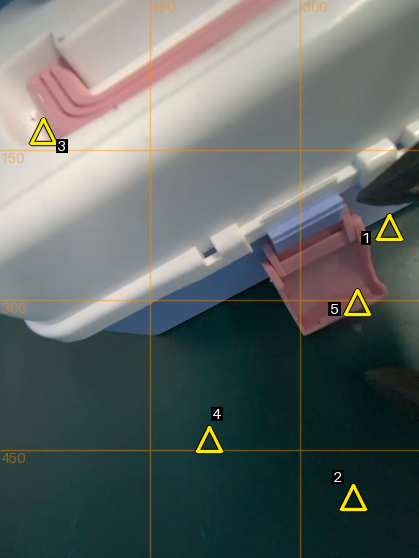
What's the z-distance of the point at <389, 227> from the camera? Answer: 6.1 inches.
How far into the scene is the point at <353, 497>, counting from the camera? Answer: 4.7 inches.
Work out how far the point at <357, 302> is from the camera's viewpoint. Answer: 4.8 inches.
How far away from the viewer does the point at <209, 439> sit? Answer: 5.9 inches.
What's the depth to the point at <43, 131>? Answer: 3.8 inches.
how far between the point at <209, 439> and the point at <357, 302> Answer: 4.6 inches.
